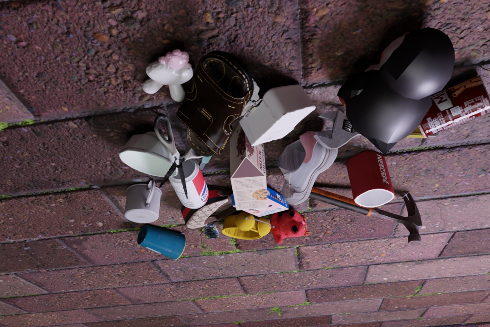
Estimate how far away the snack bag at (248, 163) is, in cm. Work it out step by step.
Edge pixels: (240, 124), (244, 210)
Real size across the line of sight ≈ 17.7 cm
Size in pixels = √((244 - 240)² + (210 - 124)²) = 86 px
Focal length ≈ 420 px
Depth = focal length · real size / size in pixels = 420 · 17.7 / 86 = 86.4 cm
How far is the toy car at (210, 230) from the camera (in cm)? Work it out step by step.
Edge pixels: (203, 230), (218, 230)
Real size across the line of sight ≈ 4.3 cm
Size in pixels = 218 - 203 = 15 px
Depth = focal length · real size / size in pixels = 420 · 4.3 / 15 = 120.4 cm
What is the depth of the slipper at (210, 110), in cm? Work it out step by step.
Edge pixels: (237, 61), (190, 146)
Real size across the line of sight ≈ 16.0 cm
Size in pixels = √((237 - 190)² + (146 - 61)²) = 97 px
Depth = focal length · real size / size in pixels = 420 · 16.0 / 97 = 69.3 cm
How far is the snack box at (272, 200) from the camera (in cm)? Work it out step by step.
Edge pixels: (232, 206), (282, 196)
Real size across the line of sight ≈ 12.6 cm
Size in pixels = √((282 - 232)² + (206 - 196)²) = 51 px
Depth = focal length · real size / size in pixels = 420 · 12.6 / 51 = 103.8 cm
